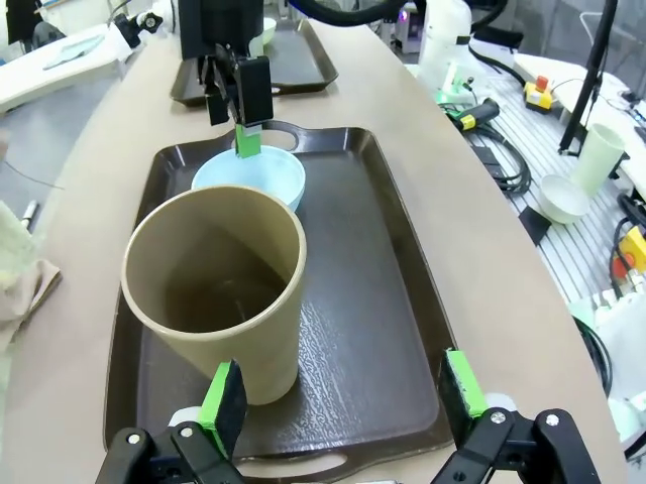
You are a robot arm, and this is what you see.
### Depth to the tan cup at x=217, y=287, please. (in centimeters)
23.6 cm

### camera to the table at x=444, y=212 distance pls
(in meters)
0.408 m

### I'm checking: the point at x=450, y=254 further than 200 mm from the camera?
yes

